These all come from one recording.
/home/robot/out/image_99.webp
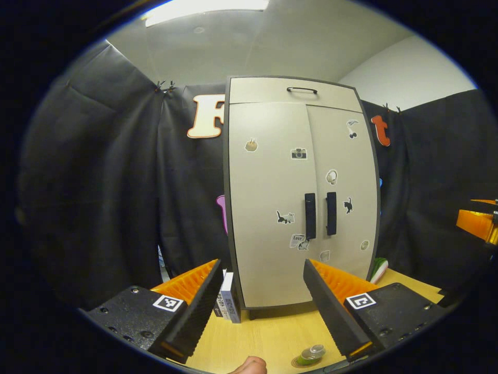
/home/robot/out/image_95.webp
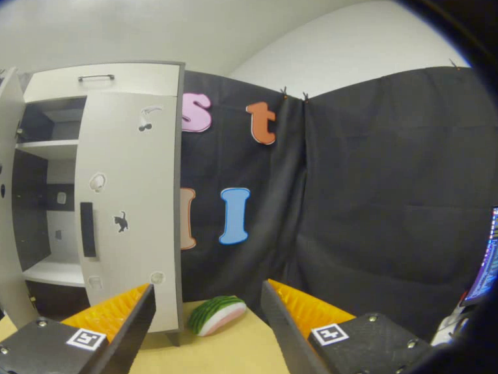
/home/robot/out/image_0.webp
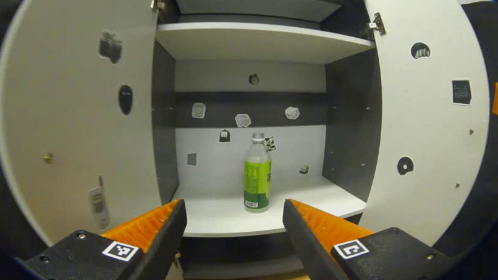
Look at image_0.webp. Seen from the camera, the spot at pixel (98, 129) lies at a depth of 14.2 cm.
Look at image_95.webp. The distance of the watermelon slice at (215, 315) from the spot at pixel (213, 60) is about 282.4 cm.
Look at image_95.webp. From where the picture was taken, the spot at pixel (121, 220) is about 45.2 cm away.
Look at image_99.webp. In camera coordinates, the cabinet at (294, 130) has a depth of 44.8 cm.
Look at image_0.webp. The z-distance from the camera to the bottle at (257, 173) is 41.9 cm.
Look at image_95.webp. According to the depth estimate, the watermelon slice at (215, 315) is 72.5 cm from the camera.
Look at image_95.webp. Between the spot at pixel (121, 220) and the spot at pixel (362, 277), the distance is 113.1 cm.
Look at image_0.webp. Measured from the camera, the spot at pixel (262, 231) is 37.8 cm away.
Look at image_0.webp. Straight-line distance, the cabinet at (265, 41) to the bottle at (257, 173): 32.1 cm.
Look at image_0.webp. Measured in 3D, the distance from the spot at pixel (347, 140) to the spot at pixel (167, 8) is 59.8 cm.
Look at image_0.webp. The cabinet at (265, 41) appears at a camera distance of 37.5 cm.
